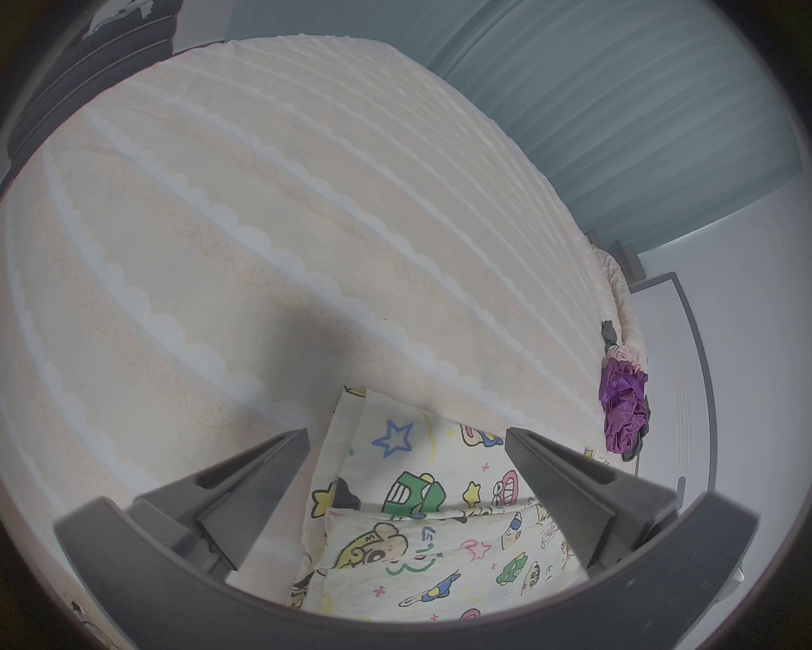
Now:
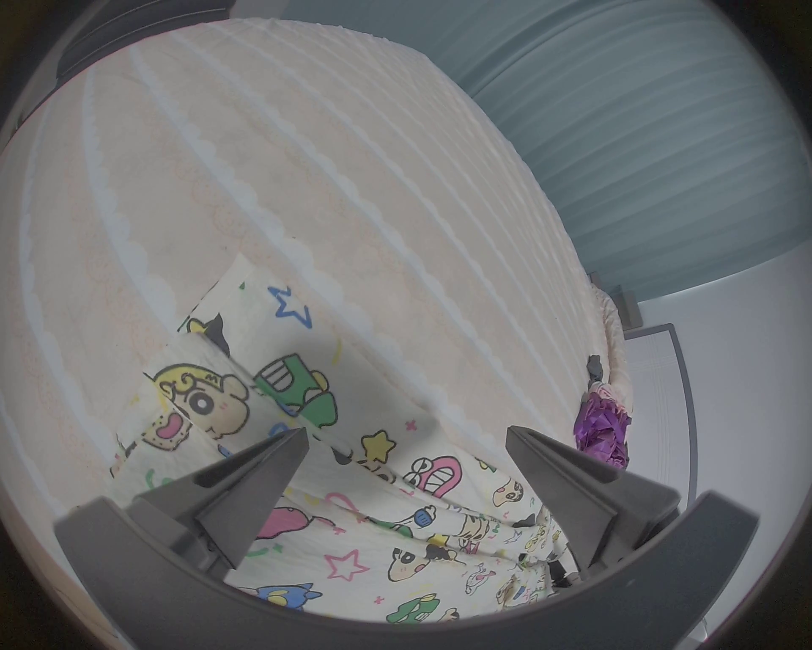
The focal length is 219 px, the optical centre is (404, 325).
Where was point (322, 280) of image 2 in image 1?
[417, 350]
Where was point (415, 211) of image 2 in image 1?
[457, 250]
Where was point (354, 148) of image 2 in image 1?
[391, 197]
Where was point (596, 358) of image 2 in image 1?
[609, 323]
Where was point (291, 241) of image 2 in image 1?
[384, 323]
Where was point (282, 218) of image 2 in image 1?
[369, 303]
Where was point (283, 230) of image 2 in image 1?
[374, 314]
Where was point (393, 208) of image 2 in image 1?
[442, 255]
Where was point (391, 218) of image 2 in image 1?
[444, 266]
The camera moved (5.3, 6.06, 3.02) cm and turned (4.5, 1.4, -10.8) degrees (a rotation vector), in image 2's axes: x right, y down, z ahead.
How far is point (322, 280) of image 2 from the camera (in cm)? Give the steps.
Same point in image 1: (417, 350)
Lens distortion: small
Without the rotation = (417, 350) rotated by (-4.5, -1.4, 10.8) degrees = (405, 369)
Parallax in y = 369 - 280 = 89 px
Pixels from centre = 369 - 325 = 44 px
Depth = (focal length * move down - pixels from centre * move ahead) / parallax = (219 * 6.06 - 44 * 3.02) / 89 = (1327.14 - 132.88) / 89 = 1194.26 / 89 = 13.4 cm
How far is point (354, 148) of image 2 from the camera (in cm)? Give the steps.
Same point in image 1: (391, 197)
Lens distortion: too large to triangulate
Depth ≈ 17.4 cm
